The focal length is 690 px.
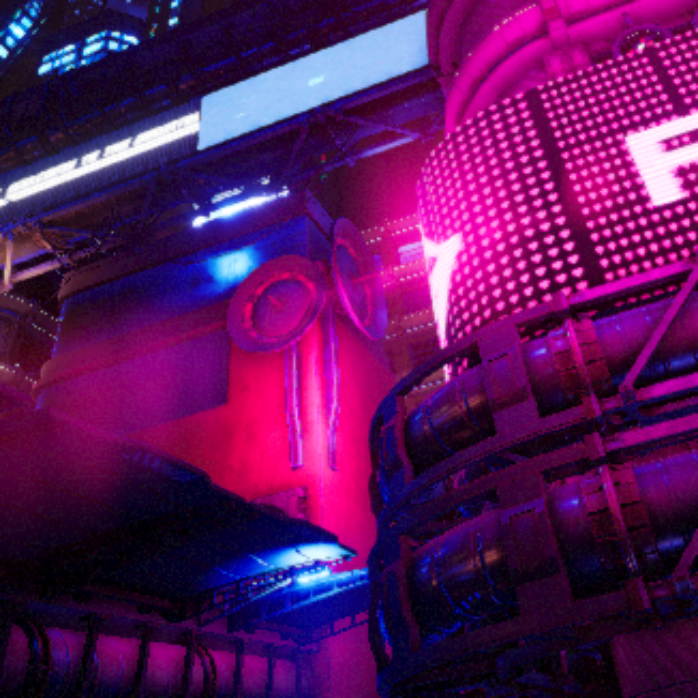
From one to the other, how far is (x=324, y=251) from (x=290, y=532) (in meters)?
19.9

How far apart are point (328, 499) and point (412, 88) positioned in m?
18.0

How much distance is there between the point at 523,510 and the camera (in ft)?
32.4

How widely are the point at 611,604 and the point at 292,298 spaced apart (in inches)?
760

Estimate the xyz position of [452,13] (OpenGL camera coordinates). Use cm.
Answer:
(351, 1140, -2167)

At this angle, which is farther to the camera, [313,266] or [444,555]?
[313,266]

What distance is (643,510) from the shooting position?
9121 millimetres

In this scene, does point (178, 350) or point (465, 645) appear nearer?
point (465, 645)

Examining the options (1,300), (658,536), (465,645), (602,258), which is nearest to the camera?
(658,536)

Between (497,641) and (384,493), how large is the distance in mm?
5417

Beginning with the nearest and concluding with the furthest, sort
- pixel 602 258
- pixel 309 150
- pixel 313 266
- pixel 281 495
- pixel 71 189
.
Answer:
pixel 602 258 < pixel 281 495 < pixel 313 266 < pixel 309 150 < pixel 71 189

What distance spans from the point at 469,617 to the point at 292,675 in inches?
447

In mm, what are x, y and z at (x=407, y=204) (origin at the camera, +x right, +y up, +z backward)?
(6323, 15308, -70104)

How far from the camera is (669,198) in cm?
1263

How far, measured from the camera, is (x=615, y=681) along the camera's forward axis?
45.3 ft

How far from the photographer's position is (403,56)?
2931 cm

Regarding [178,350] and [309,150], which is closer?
[178,350]

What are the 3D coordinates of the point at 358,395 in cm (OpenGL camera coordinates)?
(57, -176, -2956)

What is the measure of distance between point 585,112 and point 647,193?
2.80 m

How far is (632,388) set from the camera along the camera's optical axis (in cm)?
974

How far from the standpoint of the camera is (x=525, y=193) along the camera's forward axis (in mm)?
14298

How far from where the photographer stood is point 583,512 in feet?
31.2

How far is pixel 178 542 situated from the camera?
12.5 meters
